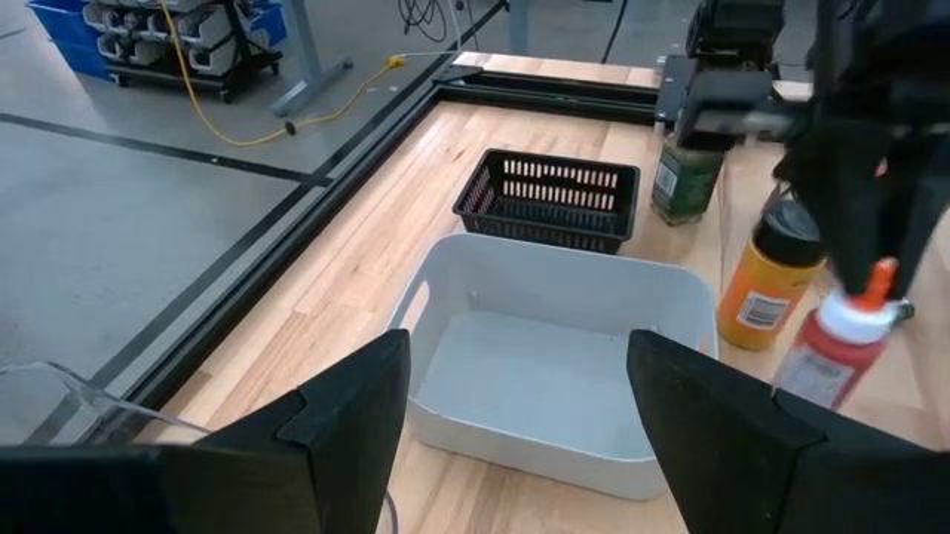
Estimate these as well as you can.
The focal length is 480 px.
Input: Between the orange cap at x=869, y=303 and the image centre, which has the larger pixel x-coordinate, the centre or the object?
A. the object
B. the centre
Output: A
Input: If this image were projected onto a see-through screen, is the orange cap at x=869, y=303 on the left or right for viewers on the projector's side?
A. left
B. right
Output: B
